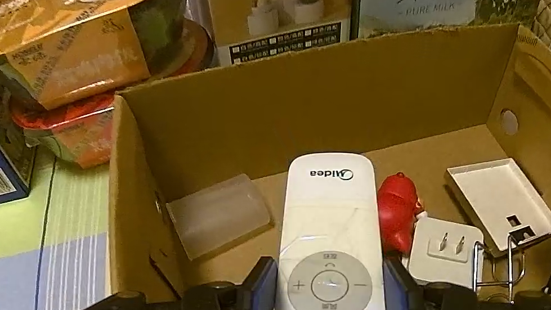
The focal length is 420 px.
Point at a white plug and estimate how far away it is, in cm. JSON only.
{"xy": [440, 250], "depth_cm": 29.5}
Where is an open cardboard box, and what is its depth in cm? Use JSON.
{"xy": [319, 79], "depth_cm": 30.2}
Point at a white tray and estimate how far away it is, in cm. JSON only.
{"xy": [502, 205], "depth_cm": 34.4}
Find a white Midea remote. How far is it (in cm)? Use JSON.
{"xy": [328, 253], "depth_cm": 15.5}
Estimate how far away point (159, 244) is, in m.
0.255
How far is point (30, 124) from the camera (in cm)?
29.0
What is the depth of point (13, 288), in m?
0.283
